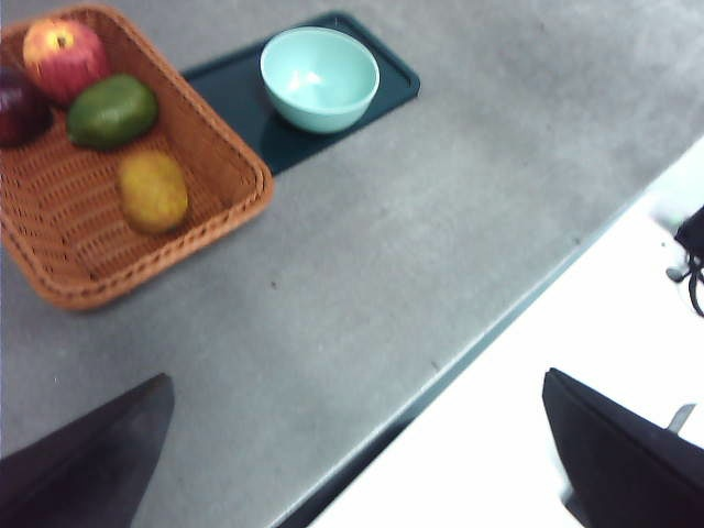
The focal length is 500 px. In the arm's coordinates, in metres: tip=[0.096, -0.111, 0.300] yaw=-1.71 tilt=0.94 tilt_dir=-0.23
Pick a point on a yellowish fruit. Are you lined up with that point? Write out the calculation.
Yellowish fruit: pixel (152, 191)
Where the gripper would land if lowered straight down: (313, 521)
Gap right in the picture ≈ -0.145 m
Gap up in the picture ≈ 0.231 m
Picture right, in the arm's axes = (cos(yaw), sin(yaw)) = (cos(-1.71), sin(-1.71)) = (-0.139, -0.990)
Picture up, in the arm's axes = (-sin(yaw), cos(yaw)) = (0.990, -0.139)
Move = gap right × picture right + gap up × picture up = -0.145 × (-0.139, -0.990) + 0.231 × (0.990, -0.139) = (0.249, 0.111) m
Target = tip + move = (0.096, -0.111) + (0.249, 0.111) = (0.345, 0.000) m
Distance to move = √(0.249² + 0.111²) = 0.273 m
Lined up (within 0.02 m)? 0.273 ≥ 0.02, so no
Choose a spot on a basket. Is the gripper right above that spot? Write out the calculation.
Basket: pixel (66, 220)
Where the gripper would land if lowered straight down: (313, 521)
Gap right in the picture ≈ -0.225 m
Gap up in the picture ≈ 0.228 m
Picture right, in the arm's axes = (cos(yaw), sin(yaw)) = (cos(-1.71), sin(-1.71)) = (-0.139, -0.990)
Picture up, in the arm's axes = (-sin(yaw), cos(yaw)) = (0.990, -0.139)
Move = gap right × picture right + gap up × picture up = -0.225 × (-0.139, -0.990) + 0.228 × (0.990, -0.139) = (0.257, 0.191) m
Target = tip + move = (0.096, -0.111) + (0.257, 0.191) = (0.353, 0.080) m
Distance to move = √(0.257² + 0.191²) = 0.320 m
Lined up (within 0.02 m)? 0.320 ≥ 0.02, so no
